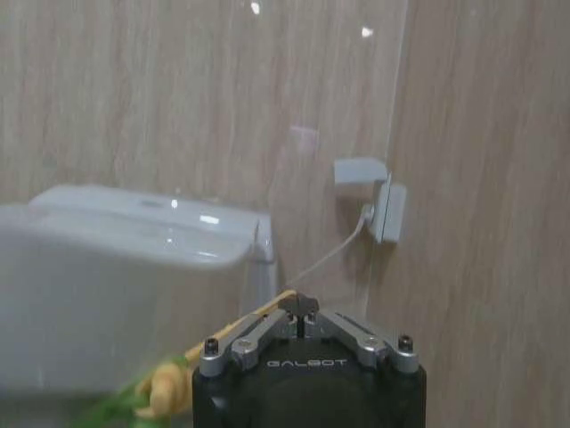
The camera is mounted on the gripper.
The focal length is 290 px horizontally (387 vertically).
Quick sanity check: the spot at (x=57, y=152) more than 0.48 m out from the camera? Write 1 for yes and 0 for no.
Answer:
1
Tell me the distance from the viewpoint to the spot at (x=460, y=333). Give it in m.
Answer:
0.400 m, roughly.
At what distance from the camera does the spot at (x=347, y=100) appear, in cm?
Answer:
Roughly 73.9 cm from the viewpoint.
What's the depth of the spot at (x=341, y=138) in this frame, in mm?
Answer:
745 mm, roughly.
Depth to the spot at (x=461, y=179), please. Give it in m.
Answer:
It's roughly 0.431 m from the lens.
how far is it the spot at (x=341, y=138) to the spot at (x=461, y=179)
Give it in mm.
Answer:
Straight line: 354 mm.
